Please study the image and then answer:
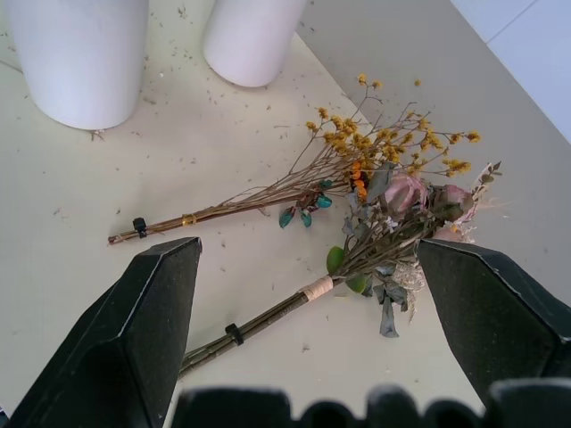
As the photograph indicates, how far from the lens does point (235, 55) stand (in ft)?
1.046

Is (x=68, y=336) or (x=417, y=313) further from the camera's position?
(x=417, y=313)

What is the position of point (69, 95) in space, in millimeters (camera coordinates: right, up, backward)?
(-139, 77, -228)

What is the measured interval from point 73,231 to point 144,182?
0.195 feet

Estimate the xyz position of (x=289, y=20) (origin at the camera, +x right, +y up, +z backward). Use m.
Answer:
(0.007, 0.167, -0.304)

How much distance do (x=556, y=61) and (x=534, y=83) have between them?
0.131 feet

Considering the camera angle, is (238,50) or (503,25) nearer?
(238,50)

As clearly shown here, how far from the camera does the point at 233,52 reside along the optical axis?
0.317m

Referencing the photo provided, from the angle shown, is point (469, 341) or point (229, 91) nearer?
point (469, 341)

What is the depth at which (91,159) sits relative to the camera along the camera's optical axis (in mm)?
250

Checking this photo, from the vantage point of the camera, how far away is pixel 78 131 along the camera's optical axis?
255mm

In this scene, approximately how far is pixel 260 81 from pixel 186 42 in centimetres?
7.8

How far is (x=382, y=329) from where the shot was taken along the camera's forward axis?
1.014 feet

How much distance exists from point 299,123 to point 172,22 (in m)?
0.153

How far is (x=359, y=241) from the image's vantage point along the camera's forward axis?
0.313 metres

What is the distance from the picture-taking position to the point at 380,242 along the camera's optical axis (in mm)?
301

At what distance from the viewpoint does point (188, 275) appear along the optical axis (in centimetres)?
9.4

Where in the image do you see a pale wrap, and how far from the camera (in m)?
(315,289), 0.281 m
